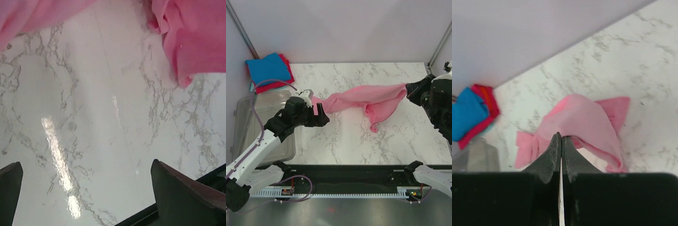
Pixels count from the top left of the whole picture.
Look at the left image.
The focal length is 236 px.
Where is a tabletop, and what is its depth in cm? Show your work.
Pixel: (72, 113)
Endpoints: (38, 32), (118, 223)
Size in the image = sqrt((118 - 38)**2 + (223 - 32)**2) = 207 px
True size ~ 29.8 cm
Depth = focal length * true size / size in the image = 236 * 29.8 / 207 = 34.0 cm
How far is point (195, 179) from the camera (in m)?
0.440
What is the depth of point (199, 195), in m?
0.090
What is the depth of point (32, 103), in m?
0.299
